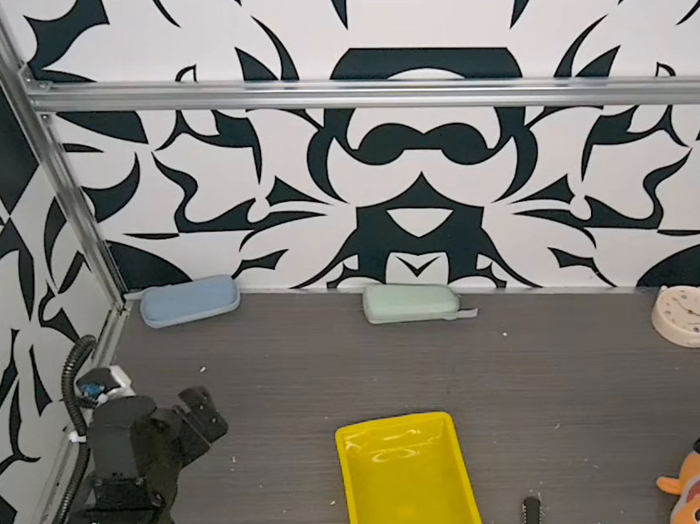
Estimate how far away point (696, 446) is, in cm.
67.8
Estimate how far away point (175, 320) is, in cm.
117.2
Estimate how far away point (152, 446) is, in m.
0.60
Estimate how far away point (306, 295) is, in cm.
124.7
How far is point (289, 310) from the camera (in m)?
1.24
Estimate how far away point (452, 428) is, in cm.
95.8
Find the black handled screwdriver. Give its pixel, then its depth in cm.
(530, 513), 92.3 cm
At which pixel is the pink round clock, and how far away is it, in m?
(687, 315), 1.165 m
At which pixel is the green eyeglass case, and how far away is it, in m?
(382, 305), 1.171 m
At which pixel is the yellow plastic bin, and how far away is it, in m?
(413, 517), 0.930 m
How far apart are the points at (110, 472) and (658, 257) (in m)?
1.05
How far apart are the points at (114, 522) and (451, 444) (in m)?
0.51
